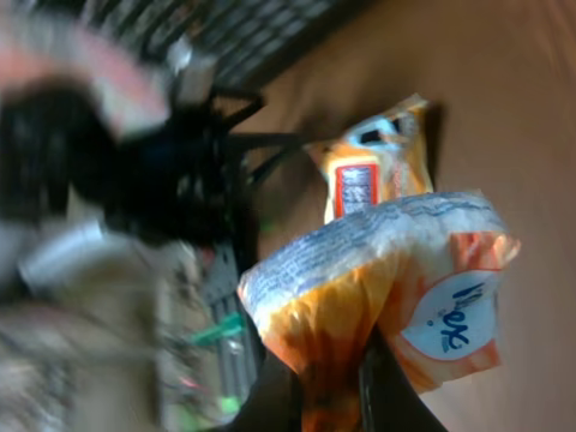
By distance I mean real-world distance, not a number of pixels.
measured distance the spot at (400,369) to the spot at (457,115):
357 mm
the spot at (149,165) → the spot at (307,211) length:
186 mm
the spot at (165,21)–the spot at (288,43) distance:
149 mm
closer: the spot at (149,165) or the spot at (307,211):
the spot at (149,165)
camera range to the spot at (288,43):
494 mm
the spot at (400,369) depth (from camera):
70 mm
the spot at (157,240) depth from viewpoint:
411 mm
